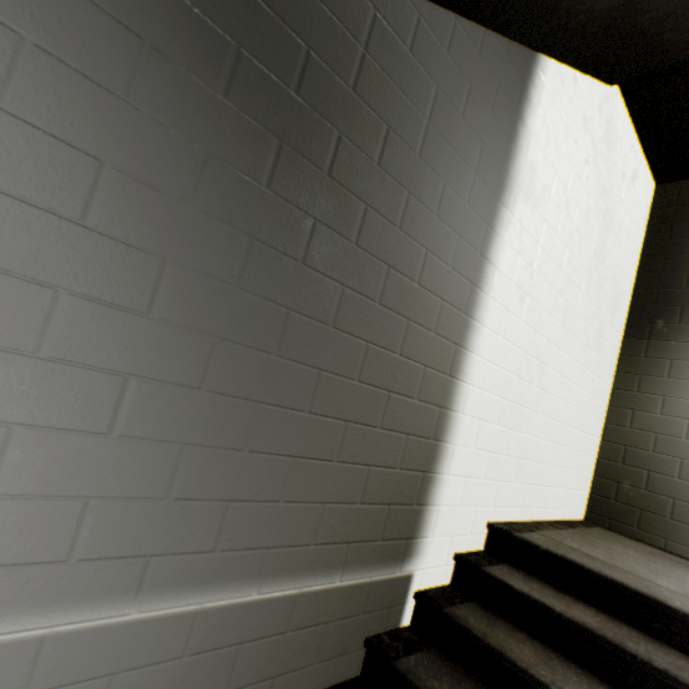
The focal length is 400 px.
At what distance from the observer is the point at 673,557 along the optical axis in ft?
9.30

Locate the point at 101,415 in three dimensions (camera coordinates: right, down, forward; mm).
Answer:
(-632, 188, 1054)

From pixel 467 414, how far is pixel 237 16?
192 cm

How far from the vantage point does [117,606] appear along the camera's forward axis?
3.63ft

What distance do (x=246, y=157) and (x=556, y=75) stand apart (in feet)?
7.42

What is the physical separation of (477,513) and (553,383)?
1.16 metres

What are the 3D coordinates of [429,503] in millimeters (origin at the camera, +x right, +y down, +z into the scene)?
(440, 825, 2005)

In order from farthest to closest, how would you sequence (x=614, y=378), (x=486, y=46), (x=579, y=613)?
(x=614, y=378) > (x=486, y=46) > (x=579, y=613)

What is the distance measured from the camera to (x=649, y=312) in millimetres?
3668

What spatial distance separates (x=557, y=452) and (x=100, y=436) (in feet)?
10.2

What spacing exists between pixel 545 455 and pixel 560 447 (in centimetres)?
27

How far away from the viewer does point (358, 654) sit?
5.76 ft

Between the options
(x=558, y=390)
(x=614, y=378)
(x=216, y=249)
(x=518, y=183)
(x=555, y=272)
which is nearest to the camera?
(x=216, y=249)

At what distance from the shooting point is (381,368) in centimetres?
170

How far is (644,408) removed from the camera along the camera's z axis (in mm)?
3472

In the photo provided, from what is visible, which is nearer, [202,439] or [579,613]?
[202,439]

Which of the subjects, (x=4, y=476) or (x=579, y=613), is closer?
(x=4, y=476)

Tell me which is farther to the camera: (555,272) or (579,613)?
(555,272)

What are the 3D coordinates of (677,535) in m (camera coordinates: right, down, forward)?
(2.68, 1.54, 3.06)

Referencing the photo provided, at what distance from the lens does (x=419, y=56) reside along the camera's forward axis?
170cm

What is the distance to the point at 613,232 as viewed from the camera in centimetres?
336

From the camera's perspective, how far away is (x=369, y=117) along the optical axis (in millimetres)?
1552

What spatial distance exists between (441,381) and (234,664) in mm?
1423
